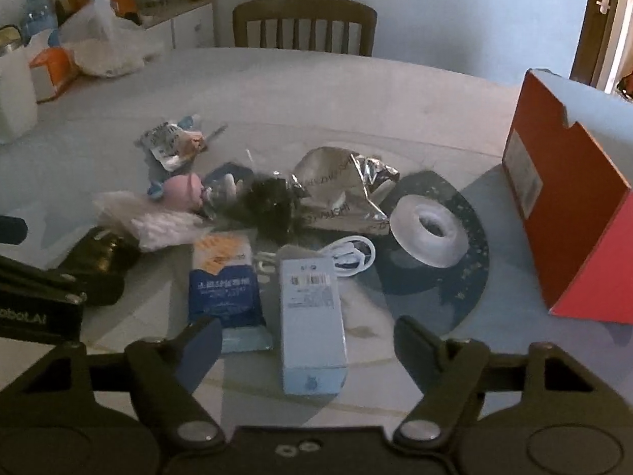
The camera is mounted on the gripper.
Input: If the true camera distance of the silver foil pouch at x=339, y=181 were mistakenly recorded as the distance of the clutter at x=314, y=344, would the recorded value for the clutter be too low or too high?
(a) too low
(b) too high
Output: (b) too high
Input: If this photo were rotated 90 degrees counterclockwise, would the cardboard box at x=619, y=195 end up nearer the top or bottom?
(a) top
(b) bottom
Output: (a) top
Input: With depth measured from the camera, does `depth(the clutter) < depth(the silver foil pouch)` hold?
(a) no
(b) yes
Output: (b) yes
